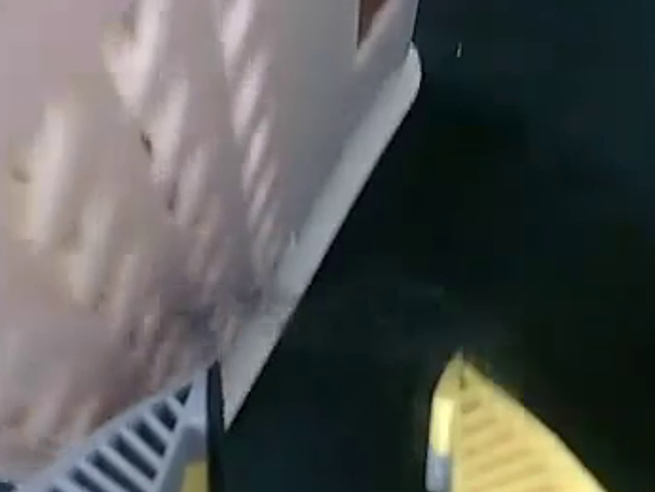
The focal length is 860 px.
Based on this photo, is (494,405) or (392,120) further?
(392,120)

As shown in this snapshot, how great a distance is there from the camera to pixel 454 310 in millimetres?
205

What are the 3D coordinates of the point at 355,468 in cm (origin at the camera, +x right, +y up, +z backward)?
(0.6, -4.9, -19.1)

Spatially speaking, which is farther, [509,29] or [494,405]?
[509,29]

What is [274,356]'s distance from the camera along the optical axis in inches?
7.89

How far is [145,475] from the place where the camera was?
105mm

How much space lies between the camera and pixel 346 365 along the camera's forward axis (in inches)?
7.86

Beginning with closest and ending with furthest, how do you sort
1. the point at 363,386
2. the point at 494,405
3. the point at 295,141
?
1. the point at 494,405
2. the point at 295,141
3. the point at 363,386

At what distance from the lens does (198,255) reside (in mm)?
135

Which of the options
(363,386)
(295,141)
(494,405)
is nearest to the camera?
(494,405)

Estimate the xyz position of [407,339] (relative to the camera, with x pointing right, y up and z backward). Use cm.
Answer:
(1.8, -2.2, -20.2)

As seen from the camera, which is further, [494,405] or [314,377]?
[314,377]

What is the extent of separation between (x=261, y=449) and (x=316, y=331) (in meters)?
0.030

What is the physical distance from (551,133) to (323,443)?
97 mm

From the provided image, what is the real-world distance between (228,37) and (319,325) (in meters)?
0.110

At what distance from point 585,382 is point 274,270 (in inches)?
2.92

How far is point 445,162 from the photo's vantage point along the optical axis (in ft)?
0.720

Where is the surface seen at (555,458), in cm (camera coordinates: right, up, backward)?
(2.8, -2.6, -10.8)

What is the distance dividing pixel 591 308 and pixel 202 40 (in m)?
0.137

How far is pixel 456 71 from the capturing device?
0.751ft

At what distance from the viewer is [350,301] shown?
20.6 cm

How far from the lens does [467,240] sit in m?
0.212
